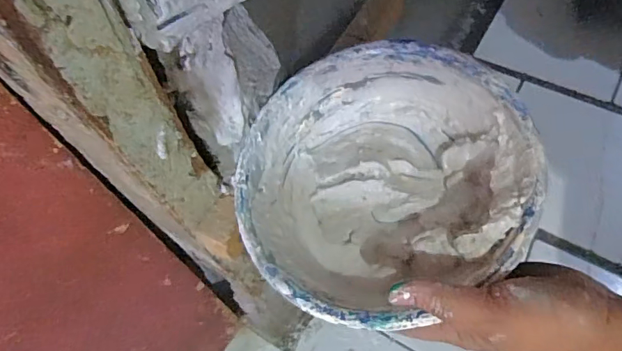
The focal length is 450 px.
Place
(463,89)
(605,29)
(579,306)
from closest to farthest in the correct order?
(579,306) → (463,89) → (605,29)

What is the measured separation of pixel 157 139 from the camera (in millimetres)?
259

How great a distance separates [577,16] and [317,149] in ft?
2.796

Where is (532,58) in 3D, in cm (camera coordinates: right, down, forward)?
(49.2, -25.8, 98.4)

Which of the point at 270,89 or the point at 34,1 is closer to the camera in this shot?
the point at 34,1

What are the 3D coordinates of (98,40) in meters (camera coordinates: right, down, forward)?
(-0.093, -0.059, 0.196)

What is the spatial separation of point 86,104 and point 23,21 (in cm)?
4.6

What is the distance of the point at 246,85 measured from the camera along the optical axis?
0.325 m

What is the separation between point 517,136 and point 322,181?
0.146m

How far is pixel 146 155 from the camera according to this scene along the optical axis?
0.256 m

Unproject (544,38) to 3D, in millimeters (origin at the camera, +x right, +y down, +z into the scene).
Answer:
(517, -302, 980)

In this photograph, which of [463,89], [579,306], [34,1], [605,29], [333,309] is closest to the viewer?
[34,1]

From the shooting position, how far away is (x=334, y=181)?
355 mm

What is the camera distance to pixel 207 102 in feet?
1.028

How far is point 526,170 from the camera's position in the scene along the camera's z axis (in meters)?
0.271

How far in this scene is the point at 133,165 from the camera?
25.3 centimetres

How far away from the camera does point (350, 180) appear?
0.352 metres

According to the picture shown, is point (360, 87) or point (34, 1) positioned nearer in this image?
point (34, 1)

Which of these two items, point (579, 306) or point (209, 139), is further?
point (209, 139)

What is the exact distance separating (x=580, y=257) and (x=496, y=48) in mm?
473

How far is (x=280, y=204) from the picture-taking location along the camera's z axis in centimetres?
34.6

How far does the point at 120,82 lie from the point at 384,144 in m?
0.215

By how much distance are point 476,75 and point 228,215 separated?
0.676 feet
